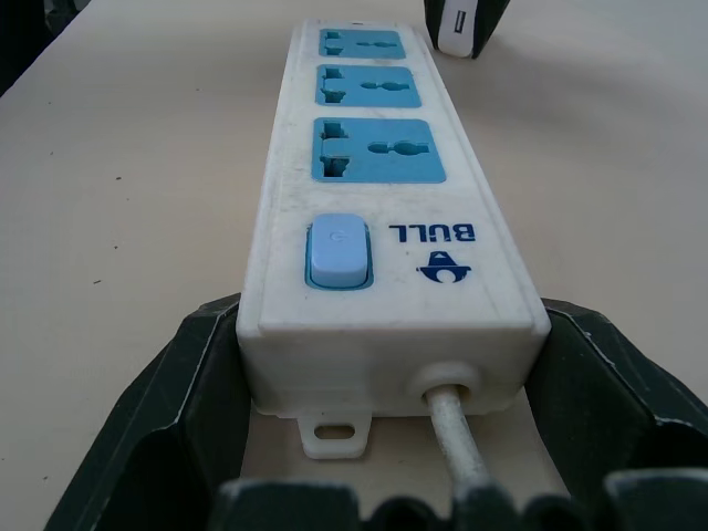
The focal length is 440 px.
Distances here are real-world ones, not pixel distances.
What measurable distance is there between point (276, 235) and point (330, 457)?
0.048 metres

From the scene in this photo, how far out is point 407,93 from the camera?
0.136 meters

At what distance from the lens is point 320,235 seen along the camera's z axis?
8.1 centimetres

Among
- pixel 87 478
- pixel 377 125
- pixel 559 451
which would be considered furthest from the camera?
pixel 377 125

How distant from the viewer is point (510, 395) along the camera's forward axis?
8.5 centimetres

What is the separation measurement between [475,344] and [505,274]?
0.015 meters

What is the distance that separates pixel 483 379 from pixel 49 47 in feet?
0.891

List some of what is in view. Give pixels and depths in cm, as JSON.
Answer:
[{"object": "charger", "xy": [459, 28], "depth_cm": 21.8}, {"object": "power strip", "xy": [376, 165], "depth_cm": 10.5}]

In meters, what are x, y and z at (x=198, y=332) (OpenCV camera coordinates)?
(-0.025, 0.011, 0.072)

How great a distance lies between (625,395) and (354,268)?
45 mm

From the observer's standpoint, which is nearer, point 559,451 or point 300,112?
point 559,451

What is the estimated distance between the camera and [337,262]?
76 mm

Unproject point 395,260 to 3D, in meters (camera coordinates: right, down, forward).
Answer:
(0.009, -0.001, 0.082)

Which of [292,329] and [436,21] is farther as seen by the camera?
[436,21]

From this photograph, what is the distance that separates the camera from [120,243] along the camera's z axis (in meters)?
0.132

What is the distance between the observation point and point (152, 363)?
0.066m

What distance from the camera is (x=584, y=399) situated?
0.225 feet

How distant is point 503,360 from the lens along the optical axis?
78 mm
